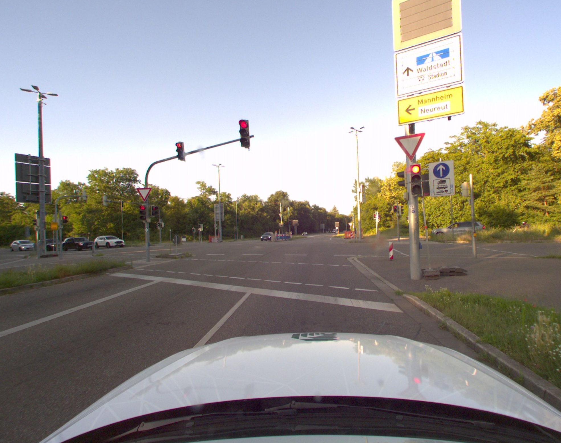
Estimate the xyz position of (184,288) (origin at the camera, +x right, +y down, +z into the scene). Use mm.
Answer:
(-2504, 1781, 7663)

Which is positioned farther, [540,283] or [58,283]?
[58,283]

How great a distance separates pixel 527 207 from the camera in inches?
1461

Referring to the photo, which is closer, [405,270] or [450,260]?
[405,270]

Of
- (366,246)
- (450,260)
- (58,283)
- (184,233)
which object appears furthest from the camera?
(184,233)

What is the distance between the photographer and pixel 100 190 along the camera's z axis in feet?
239

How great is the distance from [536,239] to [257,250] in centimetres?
1833

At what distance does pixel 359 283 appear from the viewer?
24.0 ft

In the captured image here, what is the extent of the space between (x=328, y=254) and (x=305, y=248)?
5.06 metres

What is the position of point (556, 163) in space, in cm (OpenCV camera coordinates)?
(4025, -843, 3632)

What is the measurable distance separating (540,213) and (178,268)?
42300 mm

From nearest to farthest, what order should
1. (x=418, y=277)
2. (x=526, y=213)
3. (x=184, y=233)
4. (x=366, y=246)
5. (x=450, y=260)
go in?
(x=418, y=277) < (x=450, y=260) < (x=366, y=246) < (x=526, y=213) < (x=184, y=233)

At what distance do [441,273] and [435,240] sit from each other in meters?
15.3

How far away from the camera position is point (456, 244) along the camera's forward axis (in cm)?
1702

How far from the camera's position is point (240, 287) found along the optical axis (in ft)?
24.3

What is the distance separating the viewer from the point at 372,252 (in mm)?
15271

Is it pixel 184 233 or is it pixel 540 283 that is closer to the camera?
pixel 540 283

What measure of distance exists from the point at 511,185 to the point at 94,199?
86470 mm

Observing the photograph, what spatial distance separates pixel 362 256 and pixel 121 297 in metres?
10.5

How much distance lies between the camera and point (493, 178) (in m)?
42.0

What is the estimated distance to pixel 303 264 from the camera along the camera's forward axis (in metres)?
11.3

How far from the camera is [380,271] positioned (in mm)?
9012

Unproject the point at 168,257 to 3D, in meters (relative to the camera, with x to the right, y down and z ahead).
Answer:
(-6.60, 2.19, 17.50)
